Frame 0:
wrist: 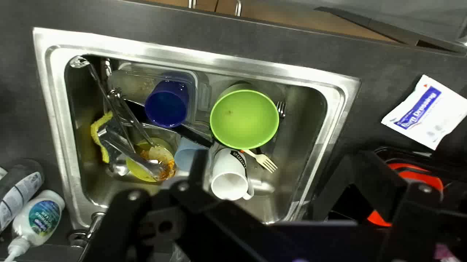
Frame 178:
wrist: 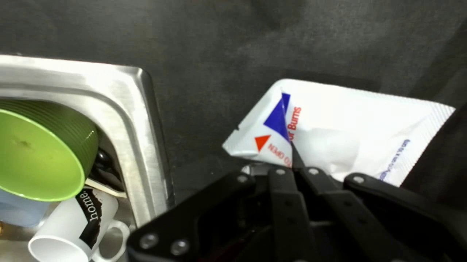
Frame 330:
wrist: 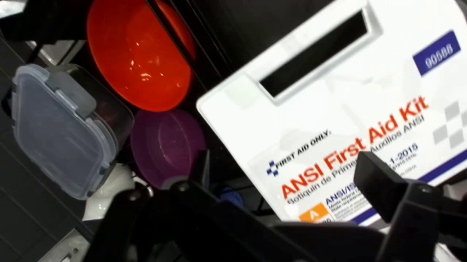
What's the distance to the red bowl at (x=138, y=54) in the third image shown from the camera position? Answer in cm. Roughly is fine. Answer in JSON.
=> {"result_cm": 35}
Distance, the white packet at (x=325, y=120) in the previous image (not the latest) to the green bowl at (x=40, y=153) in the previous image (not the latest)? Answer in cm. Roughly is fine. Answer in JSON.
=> {"result_cm": 35}
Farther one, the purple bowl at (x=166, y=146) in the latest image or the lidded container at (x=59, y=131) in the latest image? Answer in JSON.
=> {"result": "purple bowl"}
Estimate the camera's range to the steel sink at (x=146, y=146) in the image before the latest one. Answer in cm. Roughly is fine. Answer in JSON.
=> {"result_cm": 22}
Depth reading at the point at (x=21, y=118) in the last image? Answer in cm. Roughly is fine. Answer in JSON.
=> {"result_cm": 38}
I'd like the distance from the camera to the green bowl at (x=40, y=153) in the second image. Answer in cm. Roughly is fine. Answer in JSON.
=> {"result_cm": 34}
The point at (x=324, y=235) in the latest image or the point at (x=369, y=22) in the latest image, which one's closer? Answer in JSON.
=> {"result": "point at (x=324, y=235) in the latest image"}
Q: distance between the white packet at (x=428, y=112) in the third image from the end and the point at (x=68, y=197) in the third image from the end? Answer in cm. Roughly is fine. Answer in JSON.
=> {"result_cm": 76}
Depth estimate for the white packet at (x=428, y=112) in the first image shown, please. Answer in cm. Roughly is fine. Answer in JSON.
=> {"result_cm": 49}
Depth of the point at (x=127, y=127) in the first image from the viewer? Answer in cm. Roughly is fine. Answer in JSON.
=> {"result_cm": 62}
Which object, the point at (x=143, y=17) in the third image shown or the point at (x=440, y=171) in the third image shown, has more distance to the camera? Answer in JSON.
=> {"result": "point at (x=143, y=17) in the third image shown"}
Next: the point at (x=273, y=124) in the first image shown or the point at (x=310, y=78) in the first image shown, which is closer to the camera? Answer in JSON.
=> {"result": "point at (x=310, y=78) in the first image shown"}
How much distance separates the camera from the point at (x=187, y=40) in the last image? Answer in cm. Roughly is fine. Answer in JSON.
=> {"result_cm": 28}
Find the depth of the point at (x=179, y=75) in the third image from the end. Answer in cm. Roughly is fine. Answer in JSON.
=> {"result_cm": 57}
